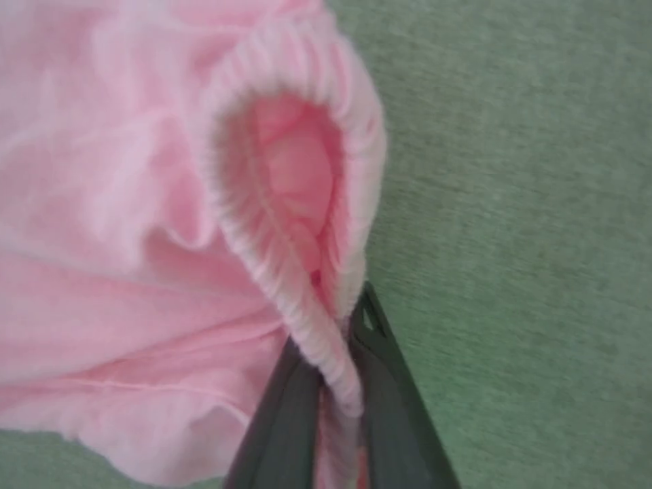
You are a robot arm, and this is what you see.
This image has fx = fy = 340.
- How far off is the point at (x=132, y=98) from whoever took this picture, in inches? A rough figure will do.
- approximately 4 in
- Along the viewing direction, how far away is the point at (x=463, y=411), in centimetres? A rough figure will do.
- approximately 11 cm
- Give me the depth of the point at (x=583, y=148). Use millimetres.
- approximately 95 mm
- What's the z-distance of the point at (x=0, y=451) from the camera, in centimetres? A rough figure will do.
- approximately 13 cm
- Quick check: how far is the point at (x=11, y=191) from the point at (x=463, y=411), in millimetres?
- approximately 151 mm
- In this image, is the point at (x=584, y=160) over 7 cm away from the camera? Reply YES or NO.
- YES
